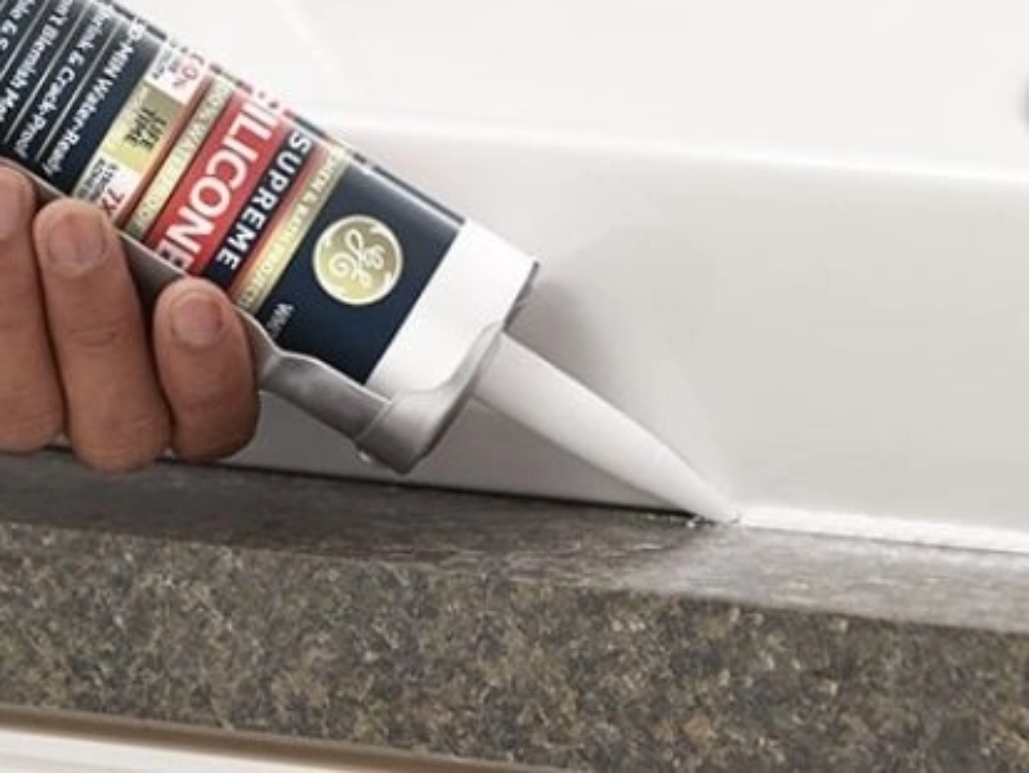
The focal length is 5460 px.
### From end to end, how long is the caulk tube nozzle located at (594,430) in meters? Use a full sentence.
The length of the caulk tube nozzle located at (594,430) is about 0.06 metres.

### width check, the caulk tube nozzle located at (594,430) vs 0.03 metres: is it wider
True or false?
False.

